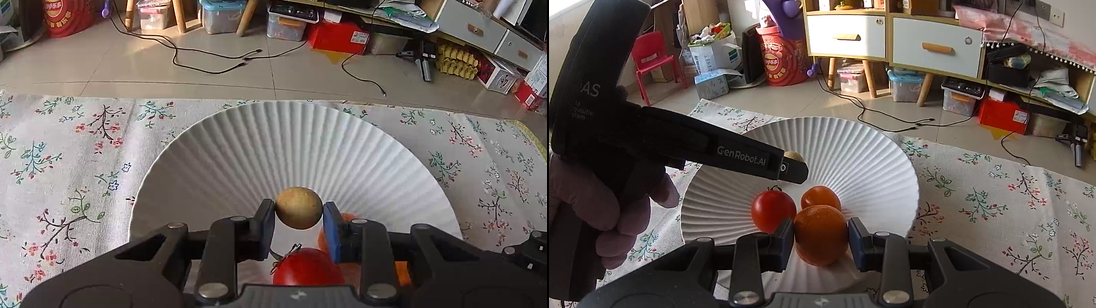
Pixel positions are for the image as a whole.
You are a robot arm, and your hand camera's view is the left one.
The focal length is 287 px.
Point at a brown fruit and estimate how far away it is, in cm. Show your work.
Pixel: (299, 207)
Opposite edges: (298, 186), (298, 230)
Apparent size = 230 - 186 = 44 px
Real size ≈ 2.3 cm
Distance from the camera = focal length × real size / apparent size = 287 × 2.3 / 44 = 15.0 cm
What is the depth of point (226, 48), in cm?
94.5
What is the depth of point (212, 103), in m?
0.26
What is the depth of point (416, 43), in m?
1.13
